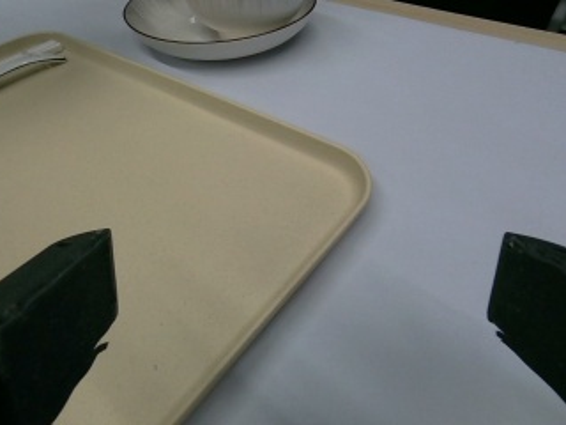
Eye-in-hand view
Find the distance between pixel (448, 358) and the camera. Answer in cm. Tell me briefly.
Measured from the camera, pixel (448, 358) is 16.3 centimetres away.
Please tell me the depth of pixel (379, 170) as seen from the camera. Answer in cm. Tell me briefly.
The z-distance from the camera to pixel (379, 170) is 24.1 centimetres.
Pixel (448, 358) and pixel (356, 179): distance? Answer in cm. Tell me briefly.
Measured in 3D, the distance from pixel (448, 358) to pixel (356, 179) is 10.3 centimetres.
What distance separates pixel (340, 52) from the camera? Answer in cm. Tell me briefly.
The range from the camera to pixel (340, 52) is 34.4 centimetres.
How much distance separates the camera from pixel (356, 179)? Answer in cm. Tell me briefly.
The range from the camera to pixel (356, 179) is 22.3 centimetres.
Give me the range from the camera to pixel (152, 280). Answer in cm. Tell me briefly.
Pixel (152, 280) lies at roughly 18.7 centimetres from the camera.
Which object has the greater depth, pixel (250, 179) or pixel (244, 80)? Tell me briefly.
Measured from the camera, the farther of pixel (250, 179) and pixel (244, 80) is pixel (244, 80).
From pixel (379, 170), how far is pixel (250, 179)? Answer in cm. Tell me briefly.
Taking depth into account, pixel (379, 170) and pixel (250, 179) are 8.0 centimetres apart.
